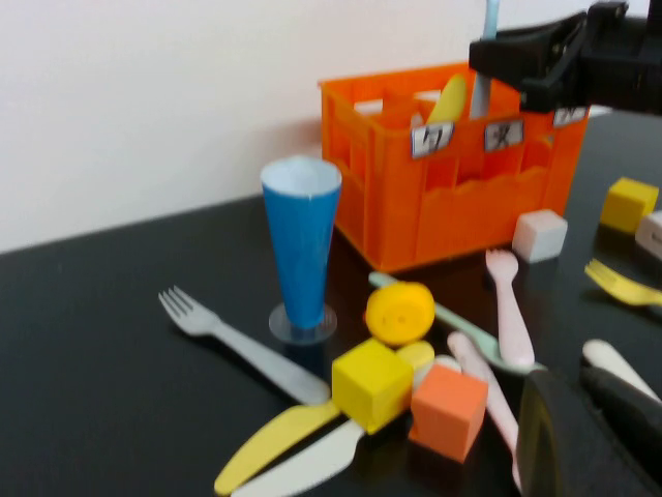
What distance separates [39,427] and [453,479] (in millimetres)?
256

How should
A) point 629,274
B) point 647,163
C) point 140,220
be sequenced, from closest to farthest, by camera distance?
1. point 629,274
2. point 140,220
3. point 647,163

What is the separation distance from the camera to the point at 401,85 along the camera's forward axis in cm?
59.6

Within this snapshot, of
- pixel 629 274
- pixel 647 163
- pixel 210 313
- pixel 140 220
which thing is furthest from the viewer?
pixel 647 163

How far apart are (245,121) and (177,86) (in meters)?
0.076

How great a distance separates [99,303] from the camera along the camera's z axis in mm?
501

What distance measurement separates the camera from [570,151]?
0.546m

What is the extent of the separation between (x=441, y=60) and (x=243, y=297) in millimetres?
357

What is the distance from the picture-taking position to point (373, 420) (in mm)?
375

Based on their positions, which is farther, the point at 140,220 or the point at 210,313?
the point at 140,220

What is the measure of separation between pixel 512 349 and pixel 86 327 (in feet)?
1.031

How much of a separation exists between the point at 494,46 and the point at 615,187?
0.757ft

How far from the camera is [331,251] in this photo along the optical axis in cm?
57.1

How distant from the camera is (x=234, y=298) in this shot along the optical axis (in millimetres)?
505

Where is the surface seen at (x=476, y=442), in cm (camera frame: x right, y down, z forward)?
(9.1, 11.3, 38.3)

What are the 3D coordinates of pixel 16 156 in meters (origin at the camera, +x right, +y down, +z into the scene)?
(-0.258, -0.083, 0.523)

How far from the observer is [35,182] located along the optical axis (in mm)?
541

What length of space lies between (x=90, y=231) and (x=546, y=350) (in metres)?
0.414

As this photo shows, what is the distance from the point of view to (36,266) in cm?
54.5

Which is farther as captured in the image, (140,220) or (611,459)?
(140,220)

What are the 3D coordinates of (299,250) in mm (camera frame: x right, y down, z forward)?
(-19, -5, 428)

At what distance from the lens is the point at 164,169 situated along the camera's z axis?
0.592 meters

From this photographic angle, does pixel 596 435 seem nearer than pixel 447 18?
Yes
